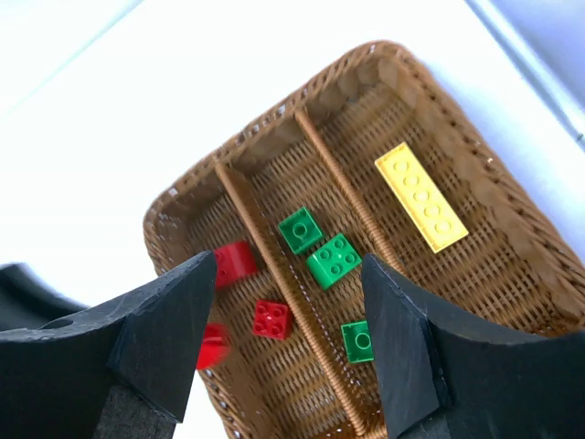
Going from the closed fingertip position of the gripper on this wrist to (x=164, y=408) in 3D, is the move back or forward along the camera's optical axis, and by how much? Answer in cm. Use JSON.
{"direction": "back", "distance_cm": 5.1}

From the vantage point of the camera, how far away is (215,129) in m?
0.402

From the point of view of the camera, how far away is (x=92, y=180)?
0.454 metres

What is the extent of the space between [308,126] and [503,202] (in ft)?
0.532

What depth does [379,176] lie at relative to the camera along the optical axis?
334 mm

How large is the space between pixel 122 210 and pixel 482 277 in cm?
39.4

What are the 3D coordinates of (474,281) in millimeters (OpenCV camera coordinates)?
(147, 53, 299)

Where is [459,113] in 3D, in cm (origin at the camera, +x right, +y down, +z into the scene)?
(11.8, -7.7, 26.4)

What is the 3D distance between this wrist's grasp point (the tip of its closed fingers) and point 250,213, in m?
0.177

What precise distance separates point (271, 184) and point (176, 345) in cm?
26.8

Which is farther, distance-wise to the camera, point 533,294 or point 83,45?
point 83,45

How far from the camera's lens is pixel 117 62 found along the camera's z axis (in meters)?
0.463

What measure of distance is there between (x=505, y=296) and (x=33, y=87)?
0.630m

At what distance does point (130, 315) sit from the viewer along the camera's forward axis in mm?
82

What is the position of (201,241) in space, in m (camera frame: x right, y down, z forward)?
(-0.104, 0.026, 0.380)

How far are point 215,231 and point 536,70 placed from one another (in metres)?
0.333

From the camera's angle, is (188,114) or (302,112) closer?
(302,112)

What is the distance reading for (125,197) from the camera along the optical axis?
43.3cm

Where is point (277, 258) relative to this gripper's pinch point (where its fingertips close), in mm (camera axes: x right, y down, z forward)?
(-14, 17, 165)

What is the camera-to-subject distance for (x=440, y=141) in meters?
0.307

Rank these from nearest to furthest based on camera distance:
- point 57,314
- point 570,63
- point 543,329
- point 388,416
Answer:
point 388,416
point 57,314
point 543,329
point 570,63

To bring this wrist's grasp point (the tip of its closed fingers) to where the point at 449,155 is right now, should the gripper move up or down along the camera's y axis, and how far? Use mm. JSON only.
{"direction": "up", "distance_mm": 72}

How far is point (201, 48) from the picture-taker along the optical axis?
42.1cm

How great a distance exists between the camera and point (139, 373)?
0.083 m

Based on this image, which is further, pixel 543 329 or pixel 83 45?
pixel 83 45

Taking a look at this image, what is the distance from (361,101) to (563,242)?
0.673 feet

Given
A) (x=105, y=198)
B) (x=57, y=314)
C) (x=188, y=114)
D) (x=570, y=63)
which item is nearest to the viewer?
(x=57, y=314)
